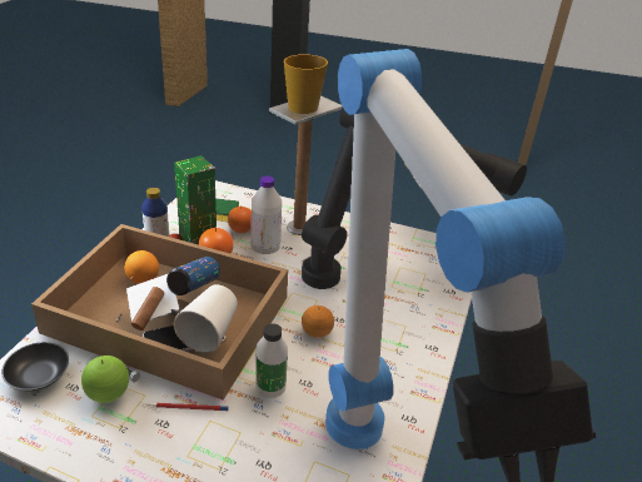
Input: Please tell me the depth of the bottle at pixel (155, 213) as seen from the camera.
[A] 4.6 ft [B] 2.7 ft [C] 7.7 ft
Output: A
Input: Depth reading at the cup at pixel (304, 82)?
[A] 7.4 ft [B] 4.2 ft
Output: B
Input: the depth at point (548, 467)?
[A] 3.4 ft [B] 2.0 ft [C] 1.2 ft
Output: B
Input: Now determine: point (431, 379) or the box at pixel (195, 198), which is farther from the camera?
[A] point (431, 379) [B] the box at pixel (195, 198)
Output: B
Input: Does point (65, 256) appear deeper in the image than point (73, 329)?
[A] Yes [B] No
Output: A
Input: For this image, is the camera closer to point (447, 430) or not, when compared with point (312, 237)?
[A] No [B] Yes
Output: A
